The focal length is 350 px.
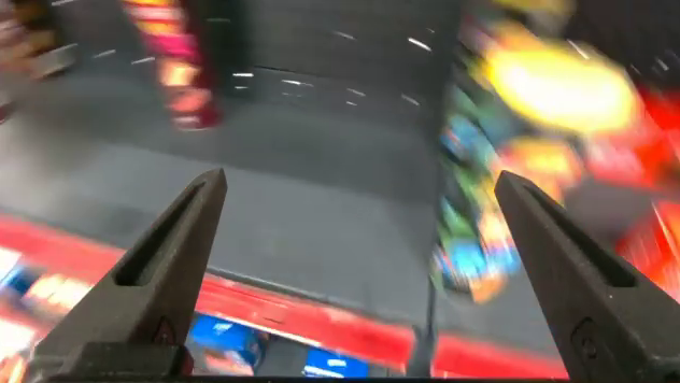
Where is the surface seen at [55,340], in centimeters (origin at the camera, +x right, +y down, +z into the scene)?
(-5.1, 2.7, 6.2)

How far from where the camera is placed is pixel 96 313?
0.068 metres

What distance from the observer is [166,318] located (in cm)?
7.8

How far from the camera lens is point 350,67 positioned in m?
0.484

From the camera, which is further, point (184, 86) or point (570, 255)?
point (184, 86)

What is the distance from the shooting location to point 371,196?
1.314 feet

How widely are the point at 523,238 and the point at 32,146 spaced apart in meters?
0.578

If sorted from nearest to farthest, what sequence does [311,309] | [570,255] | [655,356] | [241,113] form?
[655,356] < [570,255] < [311,309] < [241,113]

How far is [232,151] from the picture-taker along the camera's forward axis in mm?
454

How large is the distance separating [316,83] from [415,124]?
0.510 ft

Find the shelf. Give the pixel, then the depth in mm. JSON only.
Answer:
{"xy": [319, 213], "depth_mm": 383}

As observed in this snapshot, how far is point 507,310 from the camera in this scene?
1.004 ft

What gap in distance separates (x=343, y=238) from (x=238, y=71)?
1.055ft

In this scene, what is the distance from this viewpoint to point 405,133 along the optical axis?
0.480 m

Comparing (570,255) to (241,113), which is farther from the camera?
(241,113)

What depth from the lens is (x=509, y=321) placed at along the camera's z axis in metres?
0.300

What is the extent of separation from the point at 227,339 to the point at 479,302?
0.411 meters

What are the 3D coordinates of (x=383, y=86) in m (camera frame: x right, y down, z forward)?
(0.061, -0.147, 0.491)
